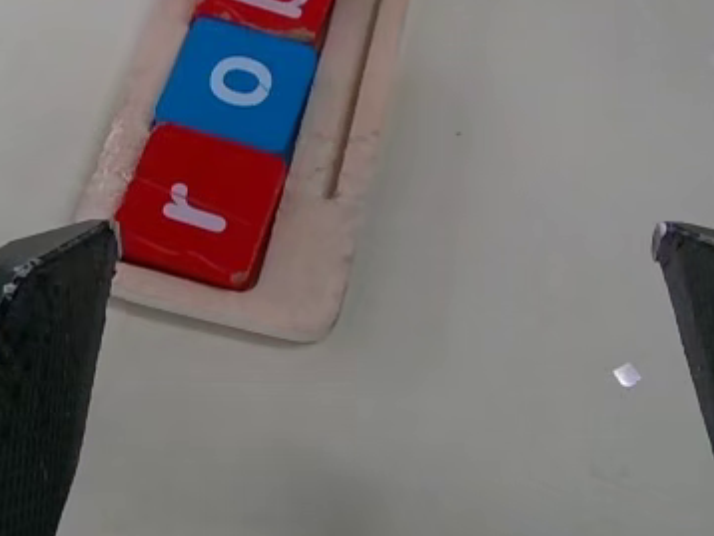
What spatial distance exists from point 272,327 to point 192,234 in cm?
2.6

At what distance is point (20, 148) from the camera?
173 millimetres

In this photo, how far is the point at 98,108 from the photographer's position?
18.0 cm

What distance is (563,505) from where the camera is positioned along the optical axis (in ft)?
0.523

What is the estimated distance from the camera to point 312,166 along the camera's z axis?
179 mm

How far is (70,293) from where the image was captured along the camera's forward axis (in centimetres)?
8.4

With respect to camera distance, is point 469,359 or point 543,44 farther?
point 543,44

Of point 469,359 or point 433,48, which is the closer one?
point 469,359

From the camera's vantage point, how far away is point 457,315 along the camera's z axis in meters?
0.174

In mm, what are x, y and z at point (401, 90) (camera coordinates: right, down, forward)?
(11, -44, 194)

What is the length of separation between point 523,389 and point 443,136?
0.205 feet

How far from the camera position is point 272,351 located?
16.6 centimetres

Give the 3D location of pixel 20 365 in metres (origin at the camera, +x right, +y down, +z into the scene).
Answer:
(-0.031, 0.009, 0.071)

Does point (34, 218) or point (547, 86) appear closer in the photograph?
point (34, 218)

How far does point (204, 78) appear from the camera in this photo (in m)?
0.178

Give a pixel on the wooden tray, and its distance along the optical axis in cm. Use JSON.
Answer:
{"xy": [381, 10], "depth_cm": 19.9}

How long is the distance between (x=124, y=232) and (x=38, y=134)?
0.036 m

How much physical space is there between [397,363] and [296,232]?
36 millimetres
